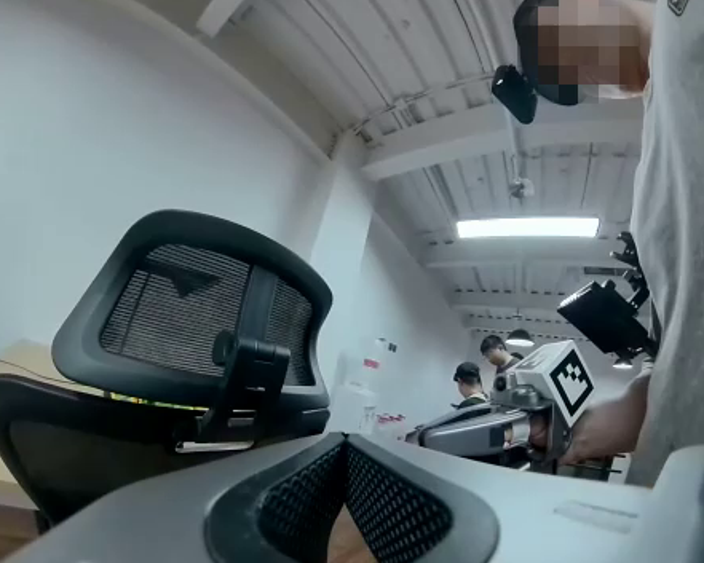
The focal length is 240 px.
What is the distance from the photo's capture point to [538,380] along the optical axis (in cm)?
18.0

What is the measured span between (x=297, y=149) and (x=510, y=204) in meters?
2.120

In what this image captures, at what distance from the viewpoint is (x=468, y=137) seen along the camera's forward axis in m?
1.456

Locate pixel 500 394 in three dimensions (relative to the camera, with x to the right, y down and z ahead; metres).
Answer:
(0.158, 0.113, 0.213)

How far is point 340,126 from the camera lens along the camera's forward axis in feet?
6.503

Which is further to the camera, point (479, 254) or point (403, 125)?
point (479, 254)

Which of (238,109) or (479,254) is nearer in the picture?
(238,109)

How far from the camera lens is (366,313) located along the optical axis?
2.403 meters

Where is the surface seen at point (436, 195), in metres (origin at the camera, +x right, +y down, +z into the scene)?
(0.909, -0.946, 2.540)

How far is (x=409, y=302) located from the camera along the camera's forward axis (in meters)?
3.137

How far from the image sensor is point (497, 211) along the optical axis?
8.056 ft

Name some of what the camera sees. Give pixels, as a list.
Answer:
- chair [192, 340]

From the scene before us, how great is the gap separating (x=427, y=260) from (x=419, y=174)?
1384 millimetres

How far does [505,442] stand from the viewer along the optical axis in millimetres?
159

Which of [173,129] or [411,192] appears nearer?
[173,129]

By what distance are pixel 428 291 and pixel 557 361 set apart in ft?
11.919

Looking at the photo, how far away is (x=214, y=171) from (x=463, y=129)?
1.611 meters

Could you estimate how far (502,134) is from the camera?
1.339 m
